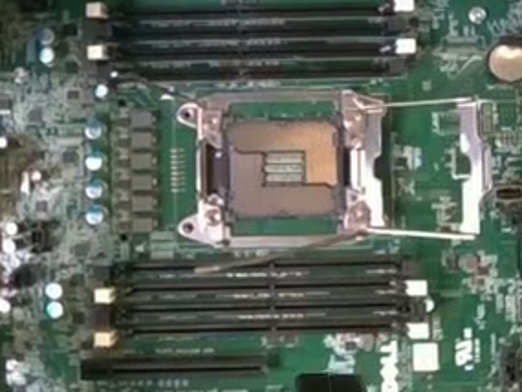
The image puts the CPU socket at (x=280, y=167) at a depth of 35.6 cm.
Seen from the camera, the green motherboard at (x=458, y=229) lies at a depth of 35.7 cm.
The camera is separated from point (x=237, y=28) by 35.2 cm.
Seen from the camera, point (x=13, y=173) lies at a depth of 36.0 cm.
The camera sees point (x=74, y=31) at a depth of 35.5 cm.
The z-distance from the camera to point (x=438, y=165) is 35.6 cm.
